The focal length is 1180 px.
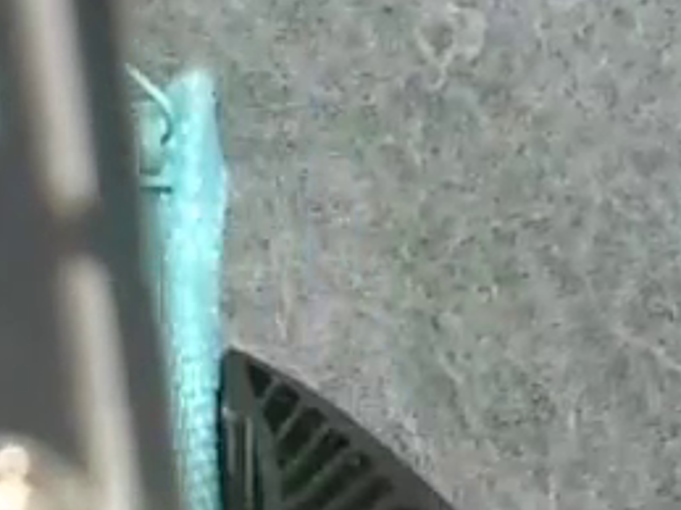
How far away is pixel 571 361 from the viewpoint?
0.252 m

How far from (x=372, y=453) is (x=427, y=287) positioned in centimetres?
12.7

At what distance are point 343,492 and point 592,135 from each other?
155 mm

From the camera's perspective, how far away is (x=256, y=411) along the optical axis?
0.124m

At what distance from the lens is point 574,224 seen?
0.820ft

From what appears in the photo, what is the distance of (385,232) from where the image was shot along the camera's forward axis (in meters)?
0.238

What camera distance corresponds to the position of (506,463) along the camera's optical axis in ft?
0.820

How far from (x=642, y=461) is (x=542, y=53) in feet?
0.290

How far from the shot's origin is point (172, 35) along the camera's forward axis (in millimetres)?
223

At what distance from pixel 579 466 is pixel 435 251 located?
5.6 cm

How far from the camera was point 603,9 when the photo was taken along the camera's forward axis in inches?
9.75

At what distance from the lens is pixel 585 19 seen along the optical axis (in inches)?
9.71

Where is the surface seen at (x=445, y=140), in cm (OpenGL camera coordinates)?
(2.1, 2.3, -24.1)

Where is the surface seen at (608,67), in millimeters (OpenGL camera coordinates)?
(55, 39, -249)

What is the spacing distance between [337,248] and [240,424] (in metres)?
0.115

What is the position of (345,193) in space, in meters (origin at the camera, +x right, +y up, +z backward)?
(0.001, 0.012, -0.236)

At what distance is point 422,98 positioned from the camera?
238 millimetres

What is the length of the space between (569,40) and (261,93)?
0.066 m
